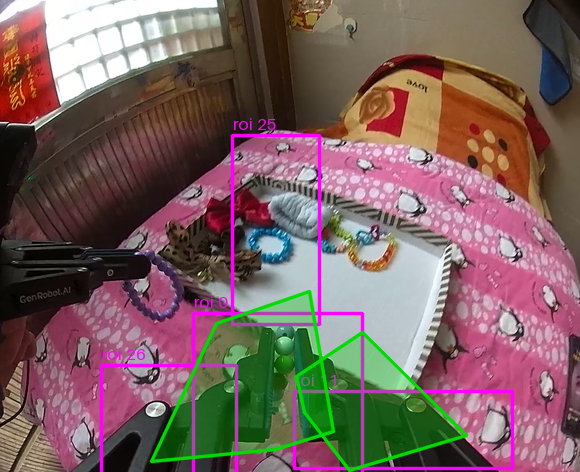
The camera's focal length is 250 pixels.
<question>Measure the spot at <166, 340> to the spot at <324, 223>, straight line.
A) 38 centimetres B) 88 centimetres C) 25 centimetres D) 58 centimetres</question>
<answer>C) 25 centimetres</answer>
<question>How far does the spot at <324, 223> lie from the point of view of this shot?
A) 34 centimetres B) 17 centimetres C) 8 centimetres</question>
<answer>A) 34 centimetres</answer>
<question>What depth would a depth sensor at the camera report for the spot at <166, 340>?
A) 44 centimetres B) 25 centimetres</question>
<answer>B) 25 centimetres</answer>
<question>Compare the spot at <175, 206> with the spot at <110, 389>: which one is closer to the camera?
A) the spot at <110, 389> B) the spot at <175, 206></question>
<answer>A) the spot at <110, 389></answer>
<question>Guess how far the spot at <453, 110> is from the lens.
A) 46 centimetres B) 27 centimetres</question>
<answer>A) 46 centimetres</answer>
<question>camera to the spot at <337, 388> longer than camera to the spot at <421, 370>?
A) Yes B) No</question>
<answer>B) No</answer>
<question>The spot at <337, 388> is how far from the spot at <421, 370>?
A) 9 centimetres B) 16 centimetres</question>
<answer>B) 16 centimetres</answer>
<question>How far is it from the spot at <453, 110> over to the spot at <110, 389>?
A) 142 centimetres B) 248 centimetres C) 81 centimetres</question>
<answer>C) 81 centimetres</answer>
